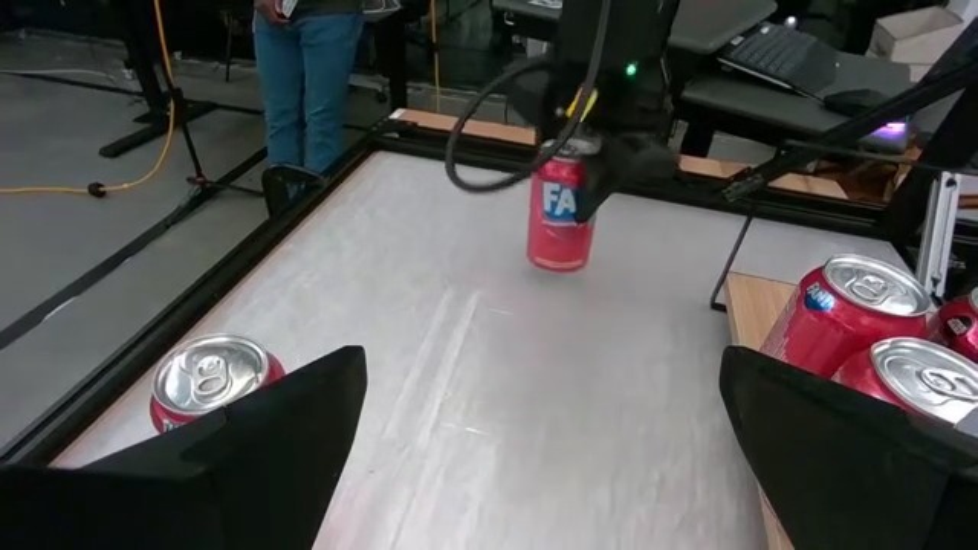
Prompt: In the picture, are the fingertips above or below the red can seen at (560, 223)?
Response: below

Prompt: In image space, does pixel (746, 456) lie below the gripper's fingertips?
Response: yes

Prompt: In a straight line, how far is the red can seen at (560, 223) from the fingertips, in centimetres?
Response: about 36.2cm

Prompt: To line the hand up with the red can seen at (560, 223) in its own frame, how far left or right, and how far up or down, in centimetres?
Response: right 5.0cm, then down 5.3cm

